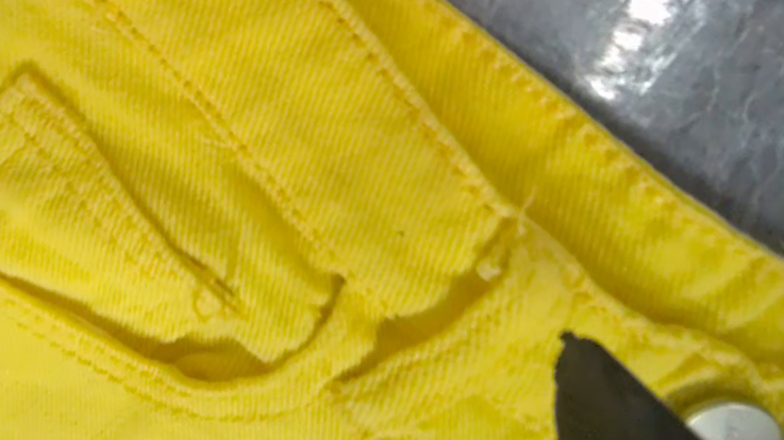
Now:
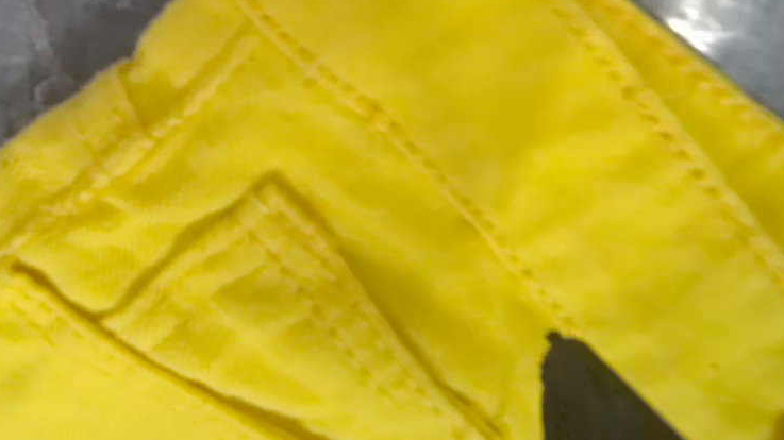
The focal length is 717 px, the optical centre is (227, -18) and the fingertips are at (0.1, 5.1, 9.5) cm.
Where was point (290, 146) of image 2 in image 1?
[34, 35]
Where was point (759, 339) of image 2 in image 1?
[433, 210]
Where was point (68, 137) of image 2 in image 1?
out of view
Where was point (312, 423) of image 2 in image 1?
[94, 303]
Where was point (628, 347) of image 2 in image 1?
[327, 214]
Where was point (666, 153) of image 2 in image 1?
[343, 37]
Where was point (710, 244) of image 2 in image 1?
[386, 122]
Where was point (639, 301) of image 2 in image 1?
[334, 173]
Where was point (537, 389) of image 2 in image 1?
[262, 257]
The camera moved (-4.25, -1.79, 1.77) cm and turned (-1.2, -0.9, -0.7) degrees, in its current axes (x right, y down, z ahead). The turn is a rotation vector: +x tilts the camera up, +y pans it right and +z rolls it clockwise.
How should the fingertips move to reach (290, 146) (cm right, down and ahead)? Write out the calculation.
Same point in image 1: (34, 35)
Lens distortion: small
Without the rotation = (34, 35) rotated by (1.2, 0.9, 0.7) degrees = (46, 17)
Disparity in x = 46 - 290 = -244 px
Pixels from centre = 46 - 227 = -181 px
Depth = (focal length * move right - pixels from centre * move ahead) / disparity = (717 * (-4.25) - (-181) * 1.77) / (-244) = (-3047.25 - (-320.37)) / (-244) = -2726.88 / (-244) = 11.2 cm
Right of the camera ~ 1.0 cm
Down from the camera ~ 2.4 cm
Offset = (right, down, depth) - fingertips = (1.0, 2.4, 11.2) - (0.1, 5.1, 9.5) = (0.9, -2.7, 1.7) cm
Between the fingers? no
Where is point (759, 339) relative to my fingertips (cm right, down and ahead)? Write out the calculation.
Same point in image 1: (433, 210)
Lens distortion: small
Without the rotation = (433, 210) rotated by (1.2, 0.9, 0.7) degrees = (441, 197)
Disparity in x = 441 - 759 = -318 px
Pixels from centre = 441 - 227 = 214 px
Depth = (focal length * move right - pixels from centre * move ahead) / disparity = (717 * (-4.25) - 214 * 1.77) / (-318) = (-3047.25 - 378.78) / (-318) = -3426.03 / (-318) = 10.8 cm
Right of the camera ~ 8.0 cm
Down from the camera ~ 5.0 cm
Offset = (right, down, depth) - fingertips = (8.0, 5.0, 10.8) - (0.1, 5.1, 9.5) = (7.9, -0.1, 1.3) cm
Between the fingers? no
